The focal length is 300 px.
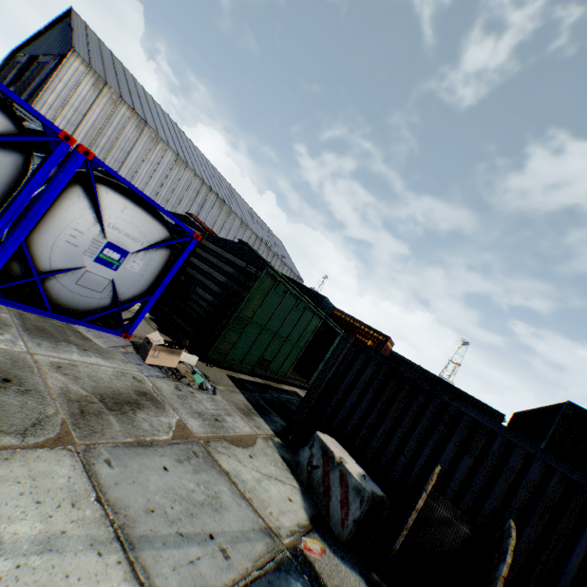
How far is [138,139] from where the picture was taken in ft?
99.9

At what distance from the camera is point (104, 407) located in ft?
14.2

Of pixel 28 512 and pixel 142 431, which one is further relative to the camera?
pixel 142 431

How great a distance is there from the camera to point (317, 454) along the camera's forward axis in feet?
19.5

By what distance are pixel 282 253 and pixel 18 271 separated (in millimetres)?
57108

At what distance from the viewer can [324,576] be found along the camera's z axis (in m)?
3.84

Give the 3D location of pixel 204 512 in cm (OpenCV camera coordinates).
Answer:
(-106, 261, 362)

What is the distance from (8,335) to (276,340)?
7875mm

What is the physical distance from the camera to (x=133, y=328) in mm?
7272

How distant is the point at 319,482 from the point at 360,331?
21.3 m

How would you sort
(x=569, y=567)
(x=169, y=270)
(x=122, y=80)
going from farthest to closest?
(x=122, y=80) > (x=169, y=270) > (x=569, y=567)

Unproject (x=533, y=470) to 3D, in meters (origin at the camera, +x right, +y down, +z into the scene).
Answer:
(4.14, 3.06, 5.22)

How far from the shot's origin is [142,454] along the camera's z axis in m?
3.91

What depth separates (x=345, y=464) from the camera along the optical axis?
542cm

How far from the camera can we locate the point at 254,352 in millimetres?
10684

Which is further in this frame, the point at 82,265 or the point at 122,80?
the point at 122,80

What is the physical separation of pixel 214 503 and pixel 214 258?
770 cm

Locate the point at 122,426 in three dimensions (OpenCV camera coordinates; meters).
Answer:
(-2.35, 1.82, 4.18)

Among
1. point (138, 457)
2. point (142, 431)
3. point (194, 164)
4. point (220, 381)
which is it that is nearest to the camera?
point (138, 457)

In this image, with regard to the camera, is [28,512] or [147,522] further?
[147,522]

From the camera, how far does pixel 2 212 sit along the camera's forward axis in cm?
486

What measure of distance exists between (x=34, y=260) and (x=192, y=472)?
15.1 ft

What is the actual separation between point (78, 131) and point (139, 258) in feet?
92.4
